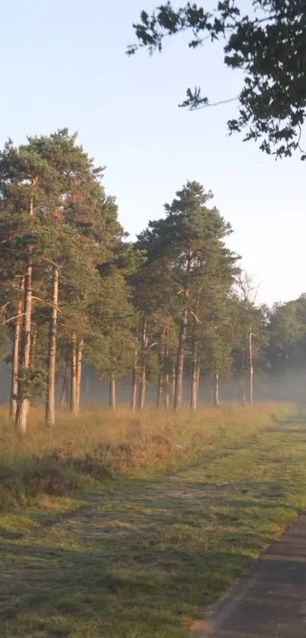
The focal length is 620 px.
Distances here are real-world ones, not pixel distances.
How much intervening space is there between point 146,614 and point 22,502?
720 centimetres

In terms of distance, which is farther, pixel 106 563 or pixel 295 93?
pixel 106 563

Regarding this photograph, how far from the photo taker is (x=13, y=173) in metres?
25.5

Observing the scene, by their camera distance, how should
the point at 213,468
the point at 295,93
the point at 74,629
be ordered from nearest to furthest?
the point at 74,629, the point at 295,93, the point at 213,468

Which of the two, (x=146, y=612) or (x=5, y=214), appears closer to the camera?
(x=146, y=612)

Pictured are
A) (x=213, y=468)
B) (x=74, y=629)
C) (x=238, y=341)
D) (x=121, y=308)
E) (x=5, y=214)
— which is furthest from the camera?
(x=238, y=341)

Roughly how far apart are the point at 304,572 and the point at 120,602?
272 centimetres

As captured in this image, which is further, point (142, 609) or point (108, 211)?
point (108, 211)

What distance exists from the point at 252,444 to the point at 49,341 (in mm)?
10299

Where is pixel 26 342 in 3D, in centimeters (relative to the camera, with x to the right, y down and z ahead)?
(-509, 95, 2494)

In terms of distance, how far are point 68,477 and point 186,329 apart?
36.6 m

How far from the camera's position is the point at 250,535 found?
33.3 ft

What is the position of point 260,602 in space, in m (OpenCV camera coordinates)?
(1.17, 3.09, 6.72)

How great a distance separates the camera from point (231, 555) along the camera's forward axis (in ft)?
28.8

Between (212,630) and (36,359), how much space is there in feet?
86.8

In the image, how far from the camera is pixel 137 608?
6.40 m

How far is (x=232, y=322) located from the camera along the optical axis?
2451 inches

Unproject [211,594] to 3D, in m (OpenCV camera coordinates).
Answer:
(0.66, 3.12, 7.00)

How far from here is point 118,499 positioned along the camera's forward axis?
45.9ft

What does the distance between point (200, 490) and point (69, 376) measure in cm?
4673

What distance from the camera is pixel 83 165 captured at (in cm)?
2944

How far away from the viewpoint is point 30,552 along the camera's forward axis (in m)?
9.20

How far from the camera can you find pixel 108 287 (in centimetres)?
3484
